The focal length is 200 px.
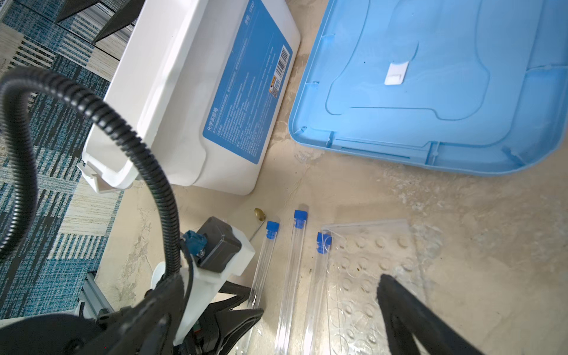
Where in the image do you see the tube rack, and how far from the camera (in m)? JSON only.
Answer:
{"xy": [368, 255], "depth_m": 0.200}

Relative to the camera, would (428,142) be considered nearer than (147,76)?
Yes

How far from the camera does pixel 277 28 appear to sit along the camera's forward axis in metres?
0.285

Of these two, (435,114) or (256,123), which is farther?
(256,123)

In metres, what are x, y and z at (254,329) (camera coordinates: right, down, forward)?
(-0.033, 0.182, 0.252)

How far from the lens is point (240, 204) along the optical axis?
12.77 inches

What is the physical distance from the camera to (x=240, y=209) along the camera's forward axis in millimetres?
321

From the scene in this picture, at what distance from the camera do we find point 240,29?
9.32 inches

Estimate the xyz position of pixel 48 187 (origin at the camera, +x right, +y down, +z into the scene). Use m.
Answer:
(-0.663, 0.033, 0.570)

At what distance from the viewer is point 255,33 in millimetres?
256

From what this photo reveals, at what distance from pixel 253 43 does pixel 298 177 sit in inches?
6.80

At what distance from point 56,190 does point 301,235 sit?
0.757 metres

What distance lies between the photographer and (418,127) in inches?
7.90

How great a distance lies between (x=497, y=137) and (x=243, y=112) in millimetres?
252

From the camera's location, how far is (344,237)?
218mm

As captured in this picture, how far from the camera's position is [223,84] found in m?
0.231

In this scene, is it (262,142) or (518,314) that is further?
(262,142)

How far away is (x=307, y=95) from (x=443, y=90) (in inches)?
6.30
